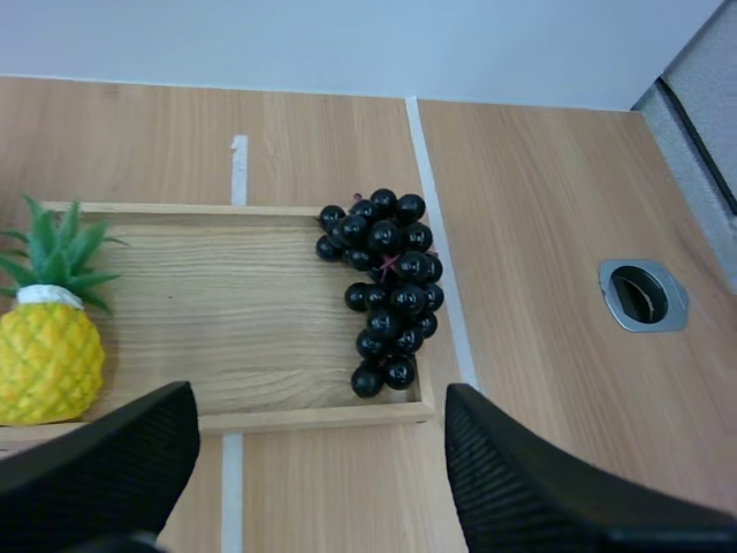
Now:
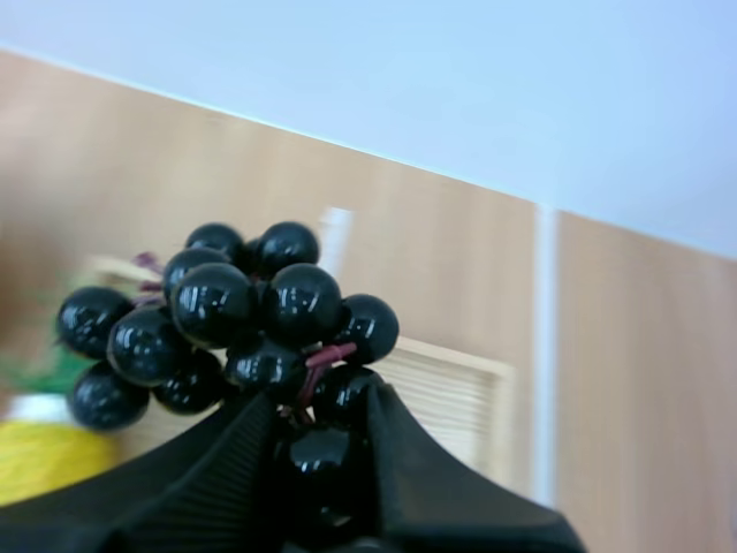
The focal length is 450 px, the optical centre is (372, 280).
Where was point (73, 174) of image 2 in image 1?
out of view
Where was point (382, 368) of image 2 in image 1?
[247, 239]
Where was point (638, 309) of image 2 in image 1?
[445, 142]
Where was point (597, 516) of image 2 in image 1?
[451, 291]
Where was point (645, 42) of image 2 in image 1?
out of view
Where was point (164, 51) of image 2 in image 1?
out of view
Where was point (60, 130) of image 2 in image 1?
out of view
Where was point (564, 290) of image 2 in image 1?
[383, 145]
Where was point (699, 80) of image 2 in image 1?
out of view
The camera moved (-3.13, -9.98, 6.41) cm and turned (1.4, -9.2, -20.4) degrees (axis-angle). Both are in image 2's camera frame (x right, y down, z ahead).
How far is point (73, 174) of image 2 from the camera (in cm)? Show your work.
In image 1: out of view, so can't triangulate
Depth ≈ 31.3 cm
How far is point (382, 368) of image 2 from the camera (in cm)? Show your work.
In image 1: (247, 239)
Lens distortion: small
Corrected for the turn = (247, 239) rotated by (-1.4, 9.2, 20.4) degrees = (340, 224)
Parallax in y = 224 − 368 = -144 px
Pixels from centre = 224 − 280 = -56 px
Depth = (focal length × move down − pixels from centre × move ahead) / parallax = (450 × (-9.98) − (-56) × 6.41) / (-144) = (-4491 − (-358.96)) / (-144) = -4132.04 / (-144) = 28.7 cm
